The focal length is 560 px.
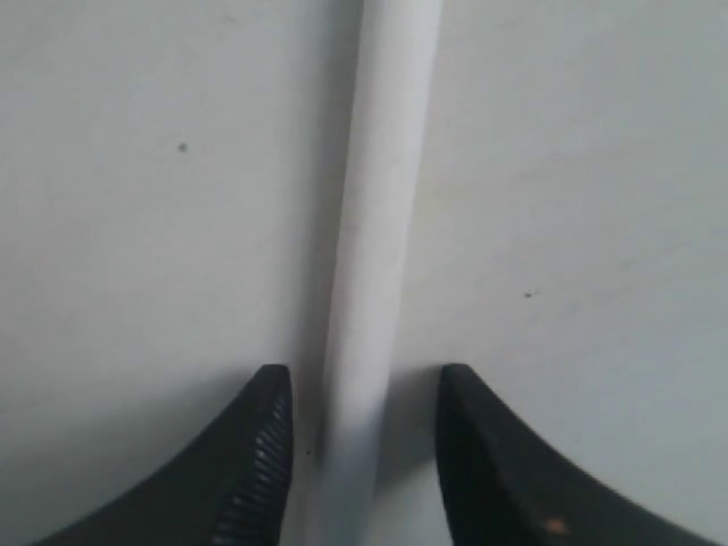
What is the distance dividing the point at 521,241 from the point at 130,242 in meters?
0.089

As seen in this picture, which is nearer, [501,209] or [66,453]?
[501,209]

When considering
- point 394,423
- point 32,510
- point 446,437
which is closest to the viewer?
point 446,437

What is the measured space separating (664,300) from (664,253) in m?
0.010

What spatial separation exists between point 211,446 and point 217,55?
79 millimetres

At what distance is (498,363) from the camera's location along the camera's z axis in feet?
0.412

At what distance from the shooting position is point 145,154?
0.127 meters

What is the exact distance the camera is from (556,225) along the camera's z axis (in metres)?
0.116

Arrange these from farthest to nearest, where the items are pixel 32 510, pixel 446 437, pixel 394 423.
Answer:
pixel 32 510
pixel 394 423
pixel 446 437

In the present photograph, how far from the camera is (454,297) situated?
4.87 inches

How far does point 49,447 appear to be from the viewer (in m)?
0.147

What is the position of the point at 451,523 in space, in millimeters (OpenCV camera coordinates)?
(17, 51, 106)

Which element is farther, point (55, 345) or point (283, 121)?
point (55, 345)

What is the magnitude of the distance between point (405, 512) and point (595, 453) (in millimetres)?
47

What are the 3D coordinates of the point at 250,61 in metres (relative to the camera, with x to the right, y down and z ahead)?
(-0.023, -0.040, 0.118)

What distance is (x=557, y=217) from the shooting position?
11.6cm

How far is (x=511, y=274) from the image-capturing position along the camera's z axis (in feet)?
0.395

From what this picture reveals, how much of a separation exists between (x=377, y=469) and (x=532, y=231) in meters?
0.066

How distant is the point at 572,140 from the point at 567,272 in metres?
0.027

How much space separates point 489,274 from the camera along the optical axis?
0.121m

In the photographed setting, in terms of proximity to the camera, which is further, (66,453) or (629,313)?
(66,453)

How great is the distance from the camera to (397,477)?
0.441ft

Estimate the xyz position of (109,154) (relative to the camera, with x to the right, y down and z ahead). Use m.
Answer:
(-0.057, -0.022, 0.128)
